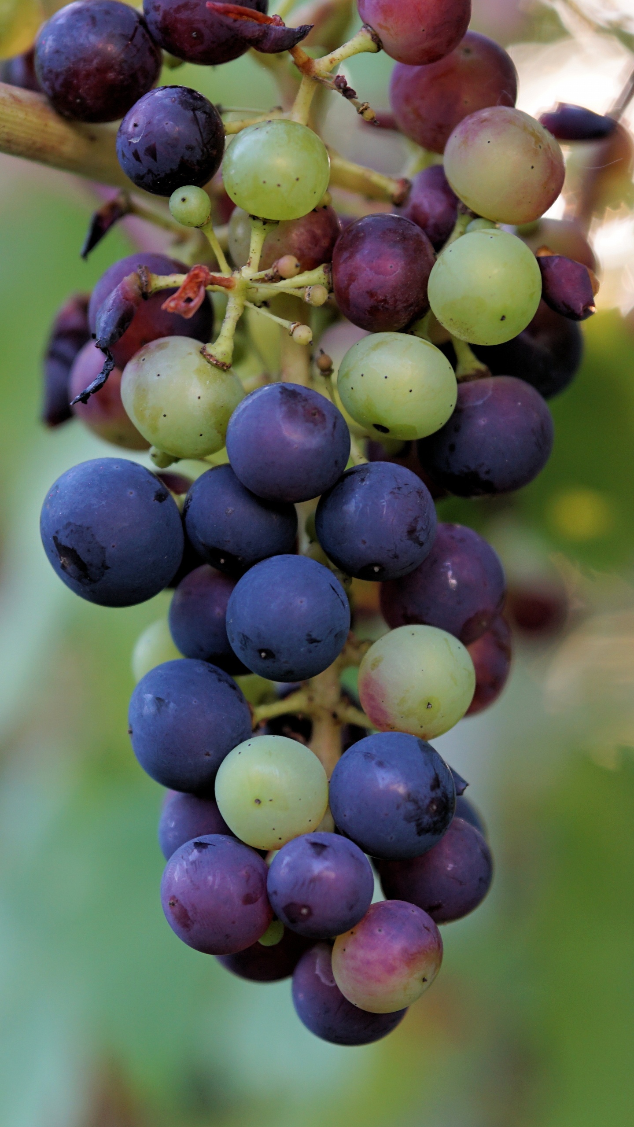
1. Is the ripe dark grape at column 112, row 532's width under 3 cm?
Yes
